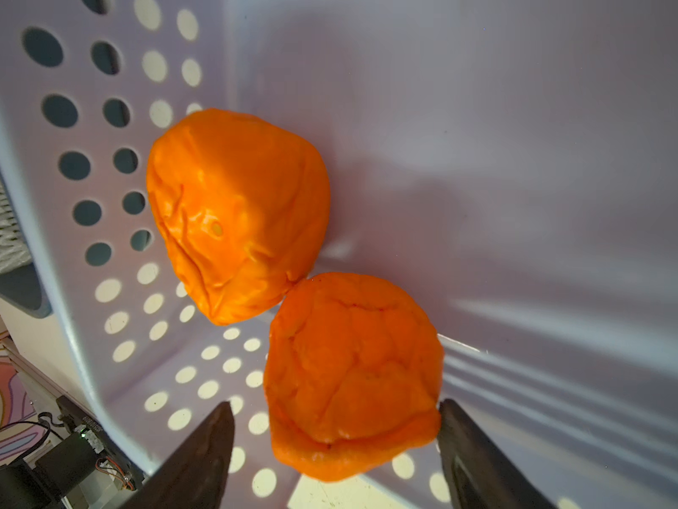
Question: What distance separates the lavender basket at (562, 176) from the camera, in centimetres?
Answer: 9.0 centimetres

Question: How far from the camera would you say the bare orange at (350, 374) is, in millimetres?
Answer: 87 millimetres

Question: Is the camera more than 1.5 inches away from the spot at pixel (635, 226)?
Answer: yes

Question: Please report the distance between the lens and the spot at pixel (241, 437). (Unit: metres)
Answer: 0.118 metres

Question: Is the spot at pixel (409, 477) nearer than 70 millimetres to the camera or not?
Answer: no

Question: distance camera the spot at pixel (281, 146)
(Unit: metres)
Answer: 0.092 metres

